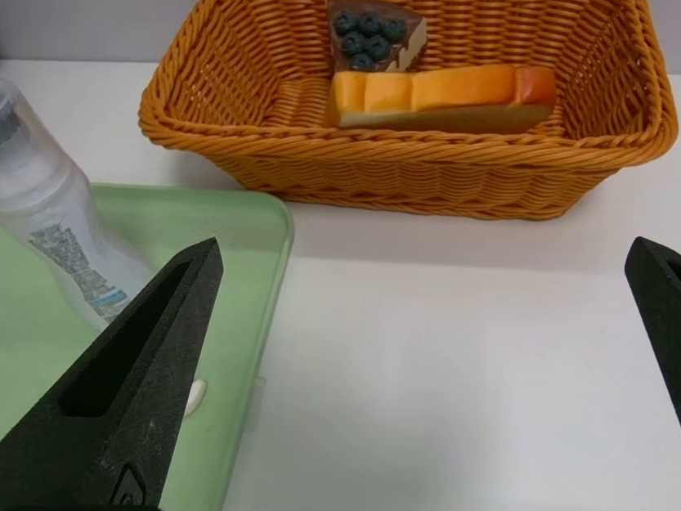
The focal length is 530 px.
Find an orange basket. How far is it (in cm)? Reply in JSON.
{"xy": [235, 96], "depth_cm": 38.2}
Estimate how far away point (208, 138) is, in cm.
28.4
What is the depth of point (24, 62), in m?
0.49
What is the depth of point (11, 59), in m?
0.50
